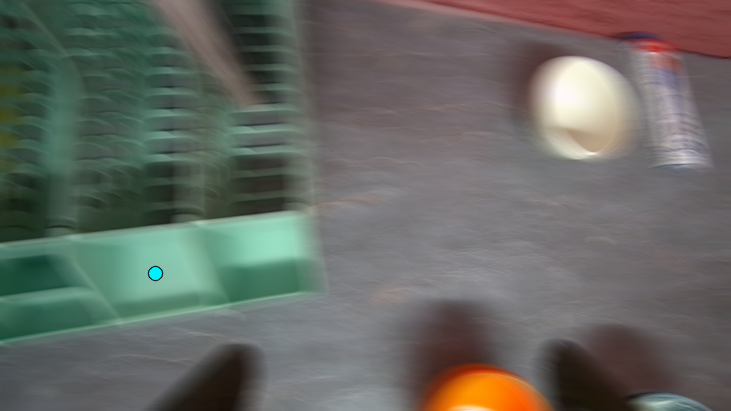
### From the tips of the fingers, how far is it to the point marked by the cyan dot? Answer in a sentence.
Measured from the fingertips, the point marked by the cyan dot is 10.9 inches away.

